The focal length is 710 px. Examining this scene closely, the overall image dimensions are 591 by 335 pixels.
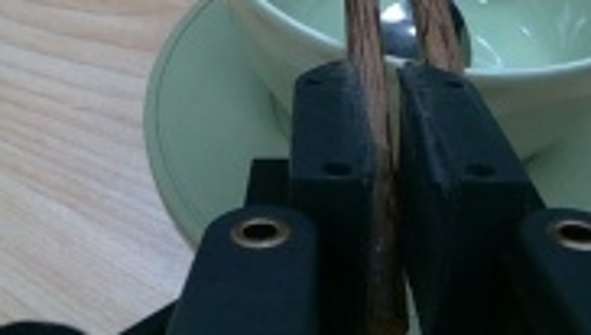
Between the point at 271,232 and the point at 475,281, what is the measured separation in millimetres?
24

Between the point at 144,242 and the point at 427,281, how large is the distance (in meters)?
0.120

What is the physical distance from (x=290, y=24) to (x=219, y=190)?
0.077m

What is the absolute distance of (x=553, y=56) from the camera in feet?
0.689

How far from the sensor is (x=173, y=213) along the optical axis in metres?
0.192

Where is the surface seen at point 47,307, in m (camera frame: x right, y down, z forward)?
(-0.061, 0.034, 0.180)

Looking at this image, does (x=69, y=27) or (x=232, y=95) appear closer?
(x=232, y=95)

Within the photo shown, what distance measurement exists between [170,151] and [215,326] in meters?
0.147

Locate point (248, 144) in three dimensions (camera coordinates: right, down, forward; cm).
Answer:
(-1.3, -0.7, 20.4)

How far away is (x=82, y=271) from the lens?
0.609ft

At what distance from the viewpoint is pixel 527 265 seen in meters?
0.070

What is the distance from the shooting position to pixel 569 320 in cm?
6.2

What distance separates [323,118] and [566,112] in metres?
0.080

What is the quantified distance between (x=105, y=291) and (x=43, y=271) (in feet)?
0.058

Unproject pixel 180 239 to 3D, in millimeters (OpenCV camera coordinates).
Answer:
(-30, 18, 191)

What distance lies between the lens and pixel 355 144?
84mm

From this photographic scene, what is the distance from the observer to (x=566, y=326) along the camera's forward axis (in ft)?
0.203

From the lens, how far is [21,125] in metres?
0.215

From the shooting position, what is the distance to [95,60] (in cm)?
23.2
